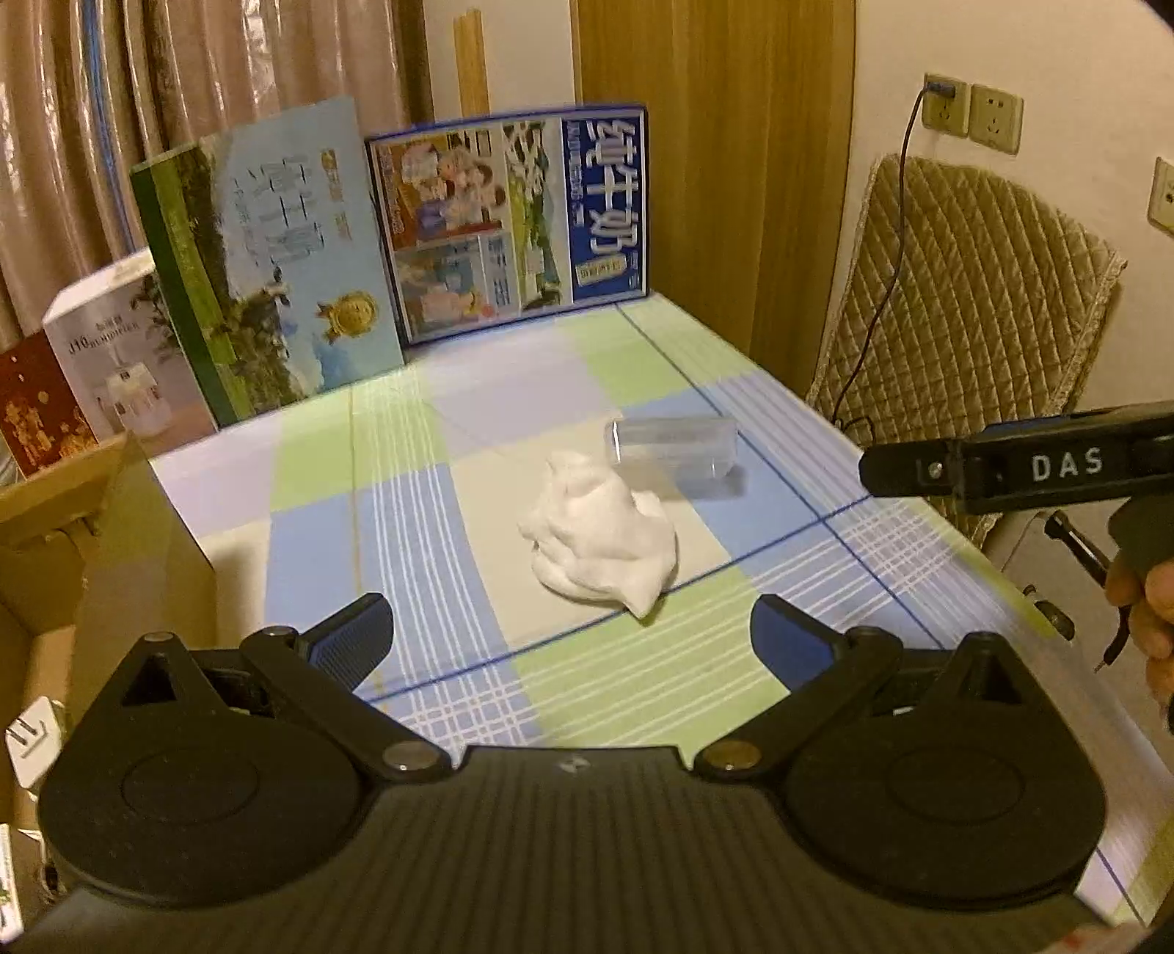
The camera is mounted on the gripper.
> What does the white cloth at <605, 541> measure across?
8.6 cm
> Estimate, in the real 3D scene, the distance from the white cloth at <605, 541> to the quilted cushion at <988, 332>.
64.9 cm
> The white cloth at <605, 541> is how far from the camera?
29.3 cm
